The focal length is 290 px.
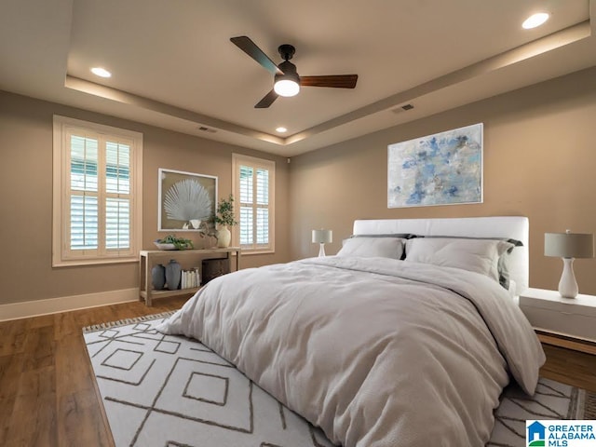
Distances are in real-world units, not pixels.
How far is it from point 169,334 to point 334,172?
3.51 meters

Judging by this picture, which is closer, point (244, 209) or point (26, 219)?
point (26, 219)

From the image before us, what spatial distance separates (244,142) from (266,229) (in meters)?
1.65

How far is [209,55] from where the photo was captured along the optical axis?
2.71 metres

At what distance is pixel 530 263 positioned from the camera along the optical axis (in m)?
2.92

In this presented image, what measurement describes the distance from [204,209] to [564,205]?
14.8 ft

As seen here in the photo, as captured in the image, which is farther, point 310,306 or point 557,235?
point 557,235

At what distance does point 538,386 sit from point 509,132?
8.14ft

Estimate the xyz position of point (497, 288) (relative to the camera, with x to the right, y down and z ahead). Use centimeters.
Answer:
(149, 48, 214)

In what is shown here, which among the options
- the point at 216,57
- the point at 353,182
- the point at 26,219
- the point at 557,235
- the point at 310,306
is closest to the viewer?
the point at 310,306

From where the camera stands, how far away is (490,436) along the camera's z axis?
4.42ft

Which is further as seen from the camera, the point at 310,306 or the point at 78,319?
the point at 78,319

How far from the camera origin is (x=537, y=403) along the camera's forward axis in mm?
1636

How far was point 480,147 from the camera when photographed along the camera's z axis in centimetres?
327

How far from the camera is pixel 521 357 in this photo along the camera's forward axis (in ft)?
5.44

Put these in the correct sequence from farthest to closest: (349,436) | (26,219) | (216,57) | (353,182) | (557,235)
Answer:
(353,182)
(26,219)
(216,57)
(557,235)
(349,436)

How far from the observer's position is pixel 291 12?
7.16ft

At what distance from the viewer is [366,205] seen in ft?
14.6

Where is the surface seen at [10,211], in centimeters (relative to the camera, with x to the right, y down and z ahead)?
(-321, -13, 320)

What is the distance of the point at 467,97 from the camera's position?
323 centimetres

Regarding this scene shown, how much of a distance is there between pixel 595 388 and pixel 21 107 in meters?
5.73

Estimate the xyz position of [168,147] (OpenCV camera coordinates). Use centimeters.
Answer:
(-197, -115, 434)

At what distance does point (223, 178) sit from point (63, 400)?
3722 millimetres
